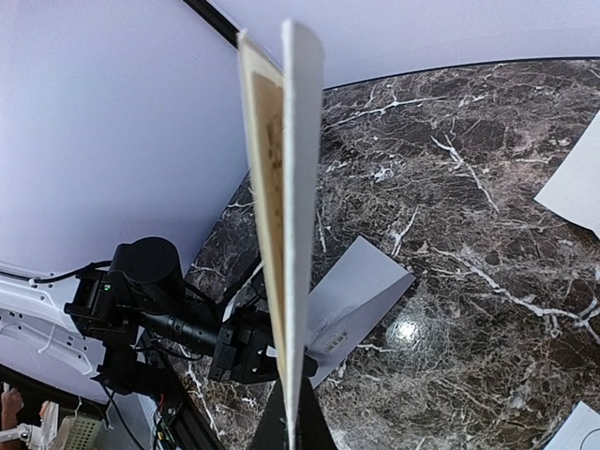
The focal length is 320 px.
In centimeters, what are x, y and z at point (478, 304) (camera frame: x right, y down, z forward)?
(18.3, 7.7, 27.1)

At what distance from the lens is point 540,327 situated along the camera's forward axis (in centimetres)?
21.6

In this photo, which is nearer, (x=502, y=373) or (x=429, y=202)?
(x=502, y=373)

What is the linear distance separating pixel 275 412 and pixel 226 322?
24.8 cm

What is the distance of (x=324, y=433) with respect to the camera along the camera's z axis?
62mm

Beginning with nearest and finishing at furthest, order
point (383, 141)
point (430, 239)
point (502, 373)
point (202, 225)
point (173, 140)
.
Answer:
point (502, 373) → point (430, 239) → point (383, 141) → point (173, 140) → point (202, 225)

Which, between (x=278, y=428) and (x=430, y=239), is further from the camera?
(x=430, y=239)

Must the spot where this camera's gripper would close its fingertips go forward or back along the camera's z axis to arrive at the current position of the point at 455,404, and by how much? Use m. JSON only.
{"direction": "forward", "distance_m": 0.141}

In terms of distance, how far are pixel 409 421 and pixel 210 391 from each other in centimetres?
32.3

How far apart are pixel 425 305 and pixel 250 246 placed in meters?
0.36

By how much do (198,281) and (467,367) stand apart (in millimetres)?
547

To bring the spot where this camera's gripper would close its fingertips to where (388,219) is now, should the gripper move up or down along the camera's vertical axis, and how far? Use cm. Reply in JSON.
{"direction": "up", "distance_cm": 5.9}

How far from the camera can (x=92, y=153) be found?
0.59 metres

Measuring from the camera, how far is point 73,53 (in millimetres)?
517

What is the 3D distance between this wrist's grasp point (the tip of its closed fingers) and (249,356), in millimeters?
225

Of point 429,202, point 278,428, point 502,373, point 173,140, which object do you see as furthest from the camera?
point 173,140

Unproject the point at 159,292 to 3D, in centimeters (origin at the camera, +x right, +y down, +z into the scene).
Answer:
(-12.1, 6.2, 27.6)

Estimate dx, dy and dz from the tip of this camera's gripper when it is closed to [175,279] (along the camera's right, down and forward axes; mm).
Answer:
(-109, -1, 192)

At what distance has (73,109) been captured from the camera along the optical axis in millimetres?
545

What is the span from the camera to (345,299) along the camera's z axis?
0.39 m

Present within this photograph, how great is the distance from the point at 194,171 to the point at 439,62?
585 mm

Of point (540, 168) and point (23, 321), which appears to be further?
point (23, 321)

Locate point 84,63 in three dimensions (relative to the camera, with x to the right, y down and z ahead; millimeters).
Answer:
(-449, -352, 537)

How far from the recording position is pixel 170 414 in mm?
470

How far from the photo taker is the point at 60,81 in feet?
1.69

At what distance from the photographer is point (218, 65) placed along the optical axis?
730 mm

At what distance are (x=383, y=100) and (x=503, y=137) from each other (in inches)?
10.31
